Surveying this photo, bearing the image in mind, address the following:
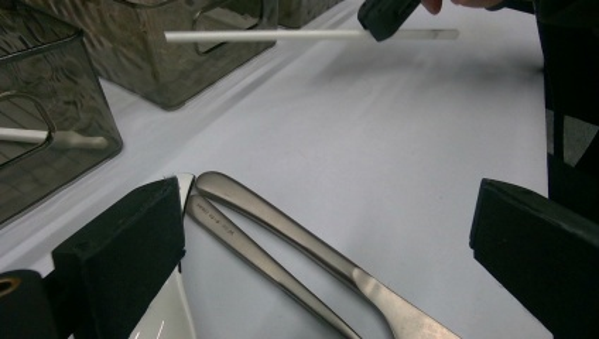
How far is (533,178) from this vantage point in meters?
0.225

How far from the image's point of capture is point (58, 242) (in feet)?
0.511

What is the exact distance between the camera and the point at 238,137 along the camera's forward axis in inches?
8.76

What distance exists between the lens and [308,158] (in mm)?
215

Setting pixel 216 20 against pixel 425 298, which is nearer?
pixel 425 298

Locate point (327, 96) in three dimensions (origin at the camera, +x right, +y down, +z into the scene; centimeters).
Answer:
(2.4, -6.4, 26.8)

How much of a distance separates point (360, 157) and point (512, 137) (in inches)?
5.50

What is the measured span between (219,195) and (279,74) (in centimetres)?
14.8

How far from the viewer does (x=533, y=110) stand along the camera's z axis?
288 millimetres

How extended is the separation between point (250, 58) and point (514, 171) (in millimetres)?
243

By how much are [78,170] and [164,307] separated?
0.102 metres

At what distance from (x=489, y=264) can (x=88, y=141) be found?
20.4cm

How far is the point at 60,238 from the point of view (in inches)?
6.23

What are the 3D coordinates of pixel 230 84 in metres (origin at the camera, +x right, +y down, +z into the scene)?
(-0.059, -0.074, 0.266)

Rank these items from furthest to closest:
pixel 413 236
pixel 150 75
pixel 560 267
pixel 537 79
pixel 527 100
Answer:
pixel 537 79
pixel 527 100
pixel 150 75
pixel 413 236
pixel 560 267

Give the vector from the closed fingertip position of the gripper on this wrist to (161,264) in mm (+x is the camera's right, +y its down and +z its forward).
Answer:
(-44, 17, -36)

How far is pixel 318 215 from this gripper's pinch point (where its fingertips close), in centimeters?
7.4

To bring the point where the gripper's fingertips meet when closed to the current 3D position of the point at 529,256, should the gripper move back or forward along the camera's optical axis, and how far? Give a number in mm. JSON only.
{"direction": "back", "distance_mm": 41}

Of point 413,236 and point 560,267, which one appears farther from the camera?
point 413,236

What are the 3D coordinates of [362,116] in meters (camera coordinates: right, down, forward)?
(0.052, -0.044, 0.255)

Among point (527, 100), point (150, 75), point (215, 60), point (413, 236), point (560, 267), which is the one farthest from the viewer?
point (527, 100)

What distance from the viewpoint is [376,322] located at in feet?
0.485

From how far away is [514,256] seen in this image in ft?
0.247

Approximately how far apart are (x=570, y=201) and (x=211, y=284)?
0.349 meters

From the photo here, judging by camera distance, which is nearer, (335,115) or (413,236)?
(413,236)

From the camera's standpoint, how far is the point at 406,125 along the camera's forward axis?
0.253 metres

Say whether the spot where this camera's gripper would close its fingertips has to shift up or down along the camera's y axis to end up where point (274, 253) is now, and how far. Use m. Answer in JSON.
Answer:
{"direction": "down", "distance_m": 0.038}
